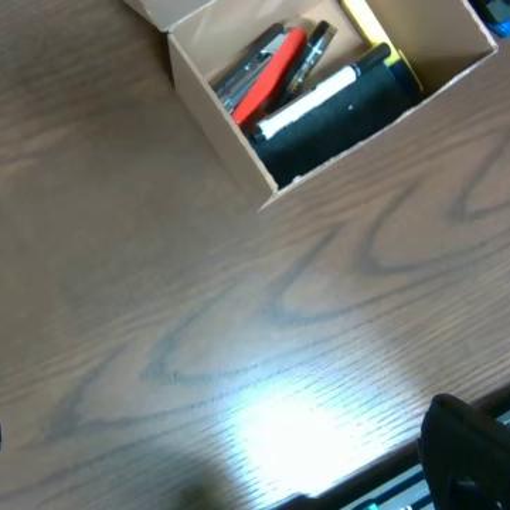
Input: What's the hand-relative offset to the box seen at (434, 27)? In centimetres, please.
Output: right by 17.4, up by 7.5, forward by 31.9
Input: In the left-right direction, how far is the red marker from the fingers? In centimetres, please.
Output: right by 4.7
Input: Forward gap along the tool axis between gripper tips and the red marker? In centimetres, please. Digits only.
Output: 34.6
